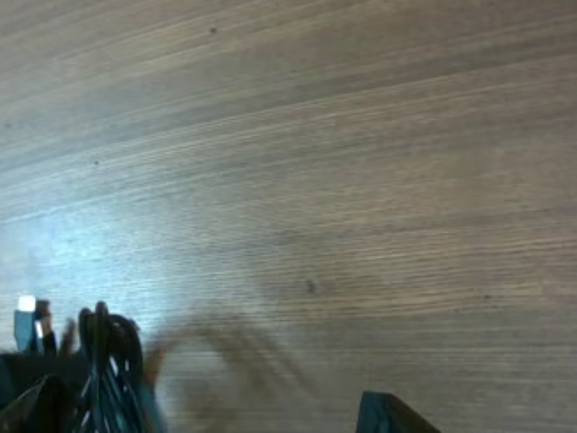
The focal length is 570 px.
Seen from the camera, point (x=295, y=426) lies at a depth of 37 cm.
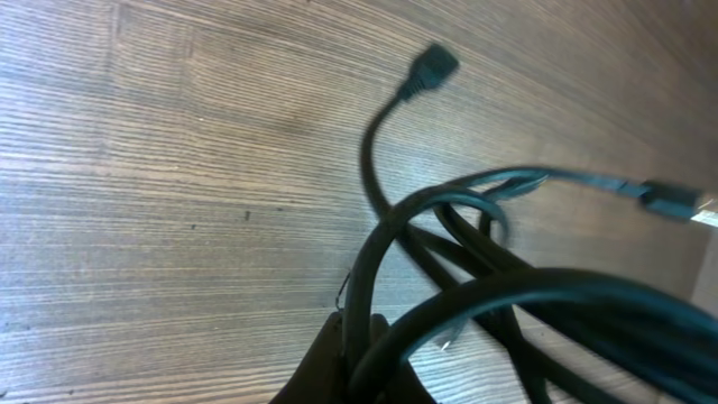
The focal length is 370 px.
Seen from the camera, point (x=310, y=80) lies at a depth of 25 cm.
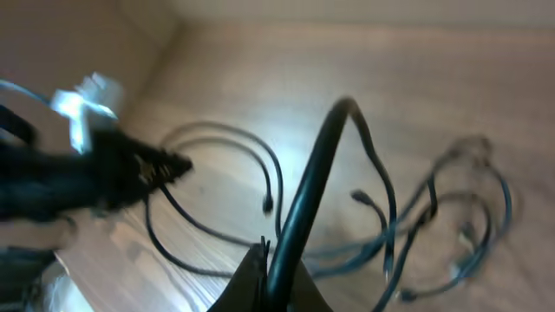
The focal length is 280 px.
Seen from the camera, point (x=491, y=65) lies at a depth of 42 cm.
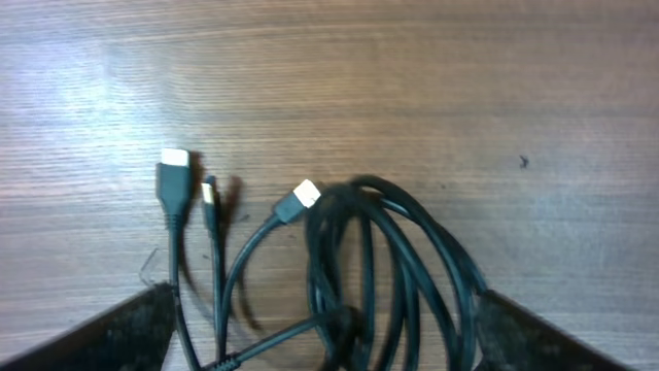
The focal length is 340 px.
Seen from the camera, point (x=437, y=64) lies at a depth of 22 cm.
